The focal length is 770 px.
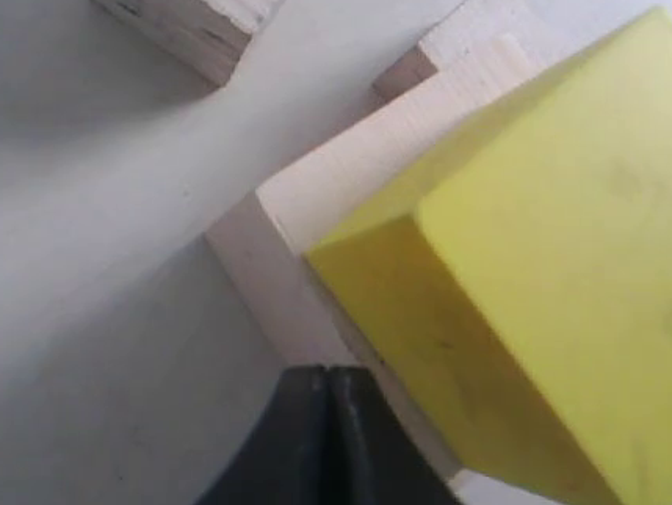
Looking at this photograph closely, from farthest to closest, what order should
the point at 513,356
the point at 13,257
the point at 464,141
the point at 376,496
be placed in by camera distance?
the point at 13,257 > the point at 464,141 > the point at 513,356 > the point at 376,496

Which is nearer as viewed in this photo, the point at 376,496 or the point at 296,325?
the point at 376,496

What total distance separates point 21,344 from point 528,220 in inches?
6.37

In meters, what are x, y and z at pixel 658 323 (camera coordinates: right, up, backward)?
(0.051, -0.011, -0.124)

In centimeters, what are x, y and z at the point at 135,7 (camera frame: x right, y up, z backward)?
(-5.9, 7.2, -22.5)

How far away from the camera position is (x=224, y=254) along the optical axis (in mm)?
230

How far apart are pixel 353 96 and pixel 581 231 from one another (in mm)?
153

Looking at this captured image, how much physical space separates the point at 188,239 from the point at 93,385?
0.168 feet

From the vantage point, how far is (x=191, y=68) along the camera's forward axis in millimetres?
245

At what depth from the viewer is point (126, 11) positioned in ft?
0.762

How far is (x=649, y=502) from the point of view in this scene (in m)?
0.120

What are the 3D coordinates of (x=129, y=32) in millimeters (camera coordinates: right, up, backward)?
(-65, 69, -240)

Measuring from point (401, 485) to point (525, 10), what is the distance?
19.3 centimetres

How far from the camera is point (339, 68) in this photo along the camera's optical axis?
0.857 feet

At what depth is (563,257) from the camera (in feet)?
0.392

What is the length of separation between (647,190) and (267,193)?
0.078 meters

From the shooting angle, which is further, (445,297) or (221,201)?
(221,201)

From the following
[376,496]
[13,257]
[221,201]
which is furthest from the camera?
[221,201]

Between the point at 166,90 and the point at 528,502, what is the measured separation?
0.182 metres

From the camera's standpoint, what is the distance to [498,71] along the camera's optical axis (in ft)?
0.620

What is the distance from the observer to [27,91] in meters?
0.229

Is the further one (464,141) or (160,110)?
(160,110)

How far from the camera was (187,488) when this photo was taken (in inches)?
9.18
